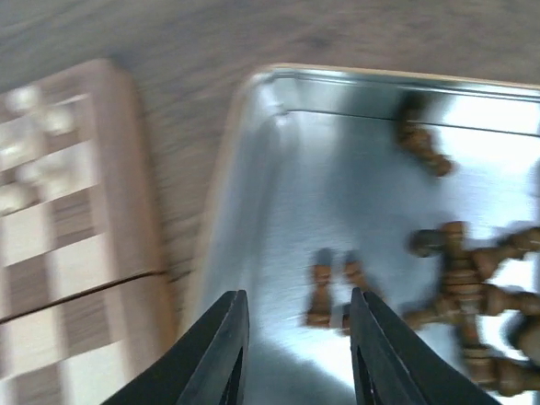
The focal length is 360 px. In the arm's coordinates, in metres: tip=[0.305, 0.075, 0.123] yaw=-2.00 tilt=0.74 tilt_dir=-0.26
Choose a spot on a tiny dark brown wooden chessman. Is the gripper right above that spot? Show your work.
Tiny dark brown wooden chessman: at (319, 310)
Going straight down, the gripper lands at: (326, 302)
Offset right in the image ≈ -0.004 m
Offset up in the image ≈ -0.004 m
Image right, in the arm's axes = (cos(yaw), sin(yaw)) = (cos(-2.00), sin(-2.00)) = (-0.416, -0.909)
Image up, in the arm's axes = (-sin(yaw), cos(yaw)) = (0.909, -0.416)
Move = offset right × image right + offset up × image up = -0.004 × (-0.416, -0.909) + (-0.004) × (0.909, -0.416) = (-0.002, 0.005) m
Goal = tip + move = (0.305, 0.075) + (-0.002, 0.005) = (0.303, 0.080) m
Distance to move = √((-0.002)² + 0.005²) = 0.005 m
Lined up (within 0.02 m)? 0.005 < 0.02, so yes
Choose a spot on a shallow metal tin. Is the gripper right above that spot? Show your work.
Shallow metal tin: at (314, 175)
Going straight down, the gripper lands at: (326, 302)
Offset right in the image ≈ -0.006 m
Offset up in the image ≈ 0.072 m
Image right, in the arm's axes = (cos(yaw), sin(yaw)) = (cos(-2.00), sin(-2.00)) = (-0.416, -0.909)
Image up, in the arm's axes = (-sin(yaw), cos(yaw)) = (0.909, -0.416)
Move = offset right × image right + offset up × image up = -0.006 × (-0.416, -0.909) + 0.072 × (0.909, -0.416) = (0.068, -0.024) m
Goal = tip + move = (0.305, 0.075) + (0.068, -0.024) = (0.373, 0.051) m
Distance to move = √(0.068² + (-0.024)²) = 0.072 m
Lined up (within 0.02 m)? 0.072 ≥ 0.02, so no
